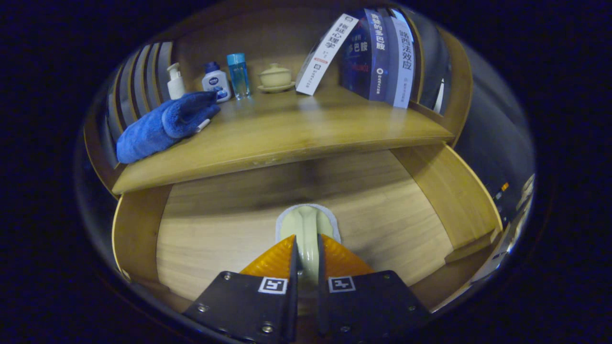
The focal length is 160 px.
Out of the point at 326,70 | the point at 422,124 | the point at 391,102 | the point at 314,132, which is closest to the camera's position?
the point at 314,132

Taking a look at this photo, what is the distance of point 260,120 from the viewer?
0.558 feet

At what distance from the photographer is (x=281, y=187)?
23.4 centimetres

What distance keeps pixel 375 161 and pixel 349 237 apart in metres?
0.17

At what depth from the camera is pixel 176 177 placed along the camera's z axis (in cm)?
11.0

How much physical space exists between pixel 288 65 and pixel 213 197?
0.39 meters

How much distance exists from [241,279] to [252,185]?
0.19 m

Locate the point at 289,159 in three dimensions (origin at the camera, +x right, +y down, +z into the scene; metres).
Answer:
(-0.015, -0.017, 0.123)

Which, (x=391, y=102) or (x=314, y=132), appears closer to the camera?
(x=314, y=132)

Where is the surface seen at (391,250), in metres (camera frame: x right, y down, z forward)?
(0.103, 0.103, 0.156)

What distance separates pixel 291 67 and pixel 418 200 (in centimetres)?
44.6

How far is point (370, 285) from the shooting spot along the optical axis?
0.06 meters

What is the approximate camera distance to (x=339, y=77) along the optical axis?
0.33 meters

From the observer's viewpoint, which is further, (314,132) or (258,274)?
(314,132)

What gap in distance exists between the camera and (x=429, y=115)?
18.2 centimetres

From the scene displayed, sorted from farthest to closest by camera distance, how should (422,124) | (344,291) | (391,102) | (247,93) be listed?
(247,93)
(391,102)
(422,124)
(344,291)

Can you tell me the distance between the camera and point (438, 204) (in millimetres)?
181

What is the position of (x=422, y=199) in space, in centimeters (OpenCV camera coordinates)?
(18.6, 4.0, 20.8)

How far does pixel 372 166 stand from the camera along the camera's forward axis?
26.1 centimetres

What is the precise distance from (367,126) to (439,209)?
0.624ft

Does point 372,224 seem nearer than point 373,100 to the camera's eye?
Yes

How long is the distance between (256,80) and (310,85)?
0.20 metres

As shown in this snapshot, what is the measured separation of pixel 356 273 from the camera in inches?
2.95
